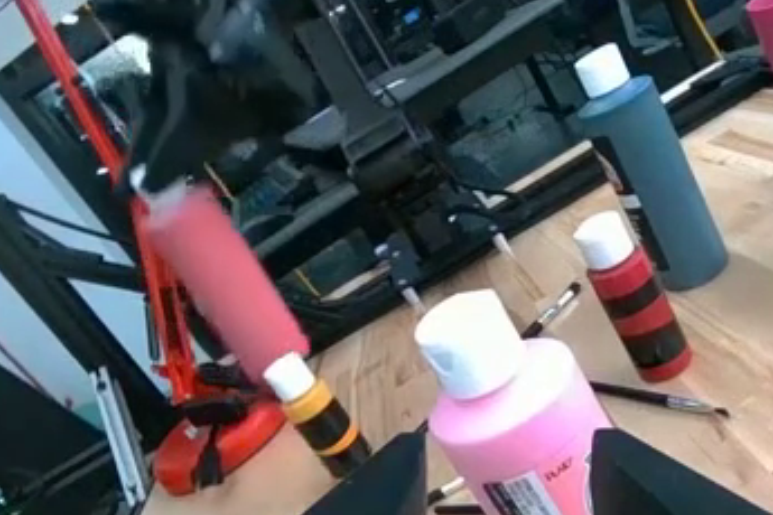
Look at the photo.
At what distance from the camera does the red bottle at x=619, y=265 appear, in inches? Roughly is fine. 15
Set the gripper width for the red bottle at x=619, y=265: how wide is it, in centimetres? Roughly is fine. 3
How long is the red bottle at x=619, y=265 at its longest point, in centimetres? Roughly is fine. 10
